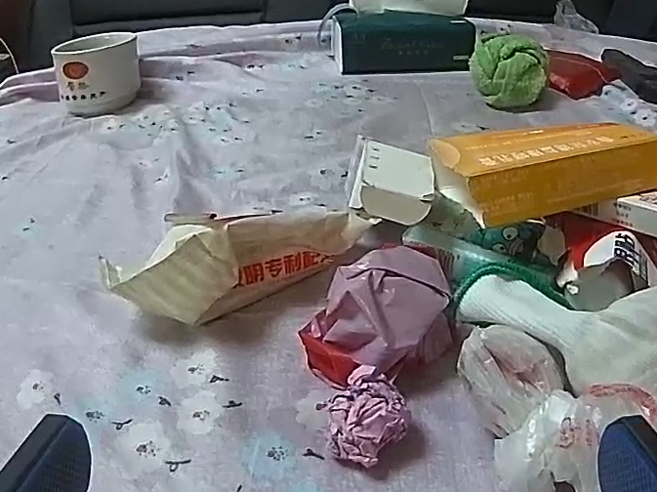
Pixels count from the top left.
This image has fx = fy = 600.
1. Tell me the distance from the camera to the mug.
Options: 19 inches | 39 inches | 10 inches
19 inches
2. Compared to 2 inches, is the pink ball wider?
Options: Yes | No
No
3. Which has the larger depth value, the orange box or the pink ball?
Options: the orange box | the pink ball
the orange box
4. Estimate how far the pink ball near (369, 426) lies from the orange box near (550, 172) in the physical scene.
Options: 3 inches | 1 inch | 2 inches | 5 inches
5 inches
